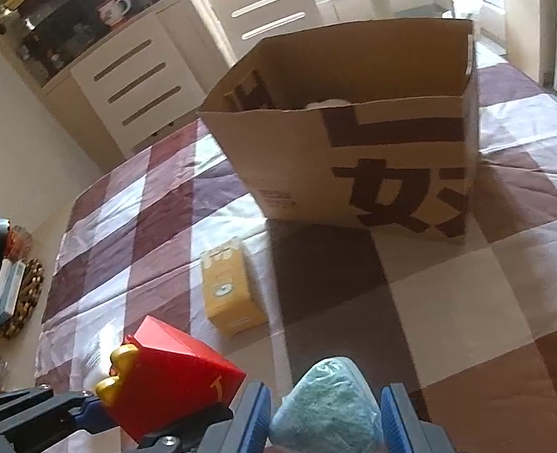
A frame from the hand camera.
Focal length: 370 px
From the viewpoint of this photo, the point at x=251, y=13 is 50 inches away.
Between the point at x=505, y=19 and the point at x=315, y=156, the distance is 75 inches.
Relative to the camera, the point at x=394, y=306 sits at a depth of 12 inches.
The estimated depth of the point at x=315, y=156 from the camera is 12 inches.
The scene depth at the point at x=58, y=206 is 45 inches.
The point at x=382, y=374 has a depth from the camera of 11 inches.
Looking through the camera, the point at x=505, y=19 is about 57 inches away.
The image puts the point at x=144, y=293 at a depth of 18 inches.
